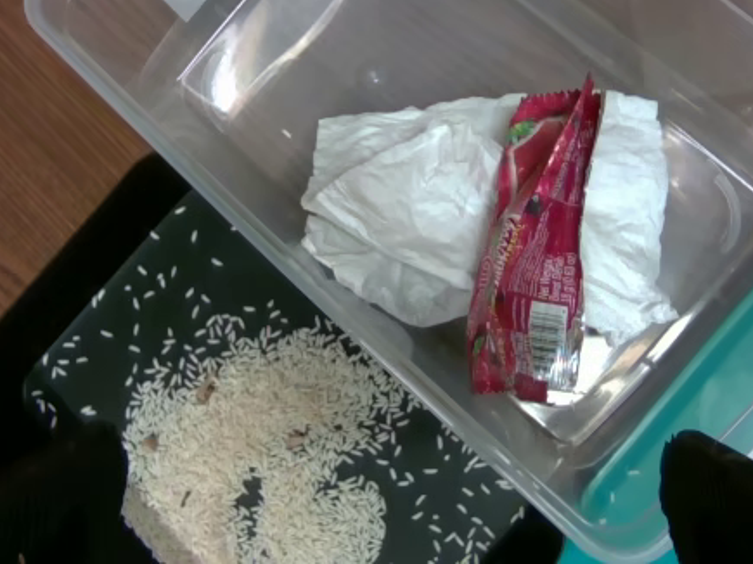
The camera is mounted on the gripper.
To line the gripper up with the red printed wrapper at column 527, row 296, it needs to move 56 mm right.
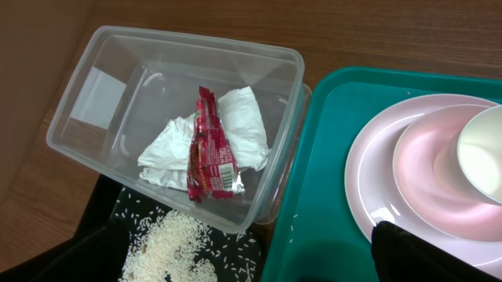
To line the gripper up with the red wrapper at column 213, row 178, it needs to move 43 mm left.
